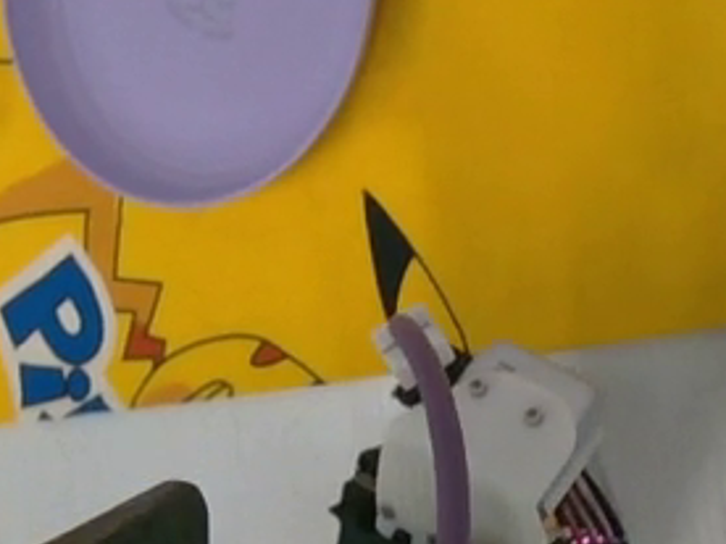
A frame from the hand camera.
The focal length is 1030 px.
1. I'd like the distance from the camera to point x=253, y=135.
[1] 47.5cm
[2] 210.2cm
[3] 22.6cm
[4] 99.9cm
1
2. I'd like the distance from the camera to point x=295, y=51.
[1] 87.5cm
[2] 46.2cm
2
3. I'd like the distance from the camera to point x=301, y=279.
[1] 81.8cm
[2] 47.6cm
2
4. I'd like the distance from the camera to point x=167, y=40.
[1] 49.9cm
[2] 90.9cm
1
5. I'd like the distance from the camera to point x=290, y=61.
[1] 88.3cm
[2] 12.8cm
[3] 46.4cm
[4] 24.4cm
3
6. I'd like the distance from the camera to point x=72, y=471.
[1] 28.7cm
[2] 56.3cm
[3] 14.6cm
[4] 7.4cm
2
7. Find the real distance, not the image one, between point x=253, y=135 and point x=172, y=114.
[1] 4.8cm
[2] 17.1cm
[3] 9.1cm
1
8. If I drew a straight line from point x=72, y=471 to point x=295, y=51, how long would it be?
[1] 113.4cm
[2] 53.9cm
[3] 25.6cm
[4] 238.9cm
3
